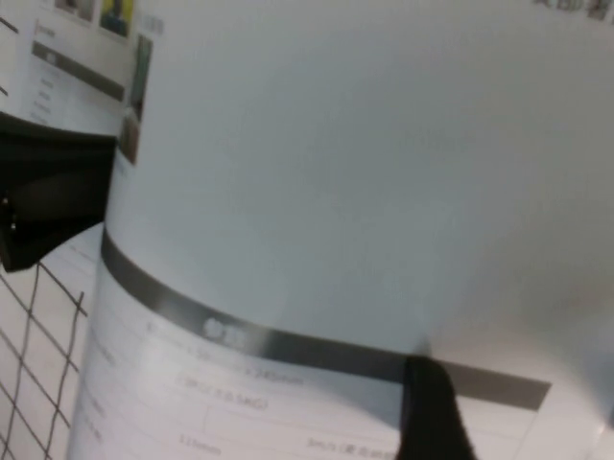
Q1. From where this photo was taken, how far away is the surface at [104, 192]? Round it.
A1. 25 cm

Q2. Which one is closer up, the surface at [54, 371] or the surface at [71, 87]?
A2. the surface at [71, 87]

Q3. How far does the surface at [96, 126] lie from the point of view of this shot? Round it.
A3. 31 cm

Q4. How much farther into the scene does the surface at [64, 170] lie than the surface at [387, 434]? Round it.
A4. 12 cm

Q5. Give me the depth of the surface at [55, 46]. Round it.
A5. 32 cm

